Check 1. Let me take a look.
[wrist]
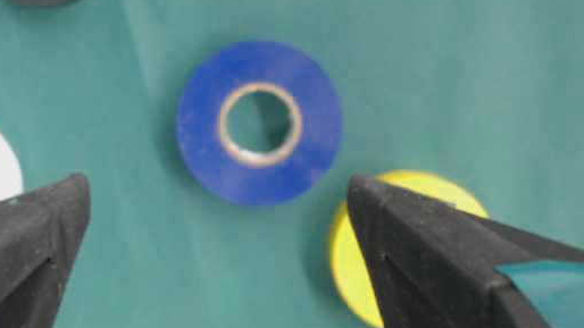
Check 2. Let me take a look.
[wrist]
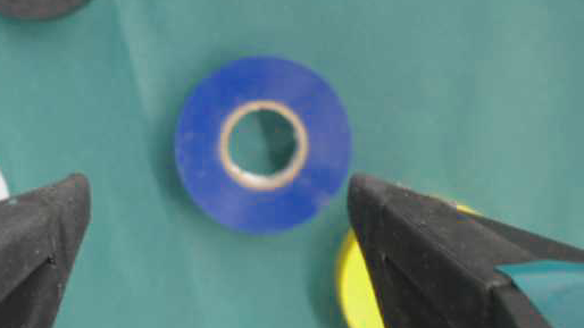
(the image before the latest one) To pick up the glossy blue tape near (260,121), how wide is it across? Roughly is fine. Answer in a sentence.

I'd estimate 0.07 m.

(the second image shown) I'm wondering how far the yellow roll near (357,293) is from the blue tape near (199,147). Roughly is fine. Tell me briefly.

Around 0.09 m, point to point.

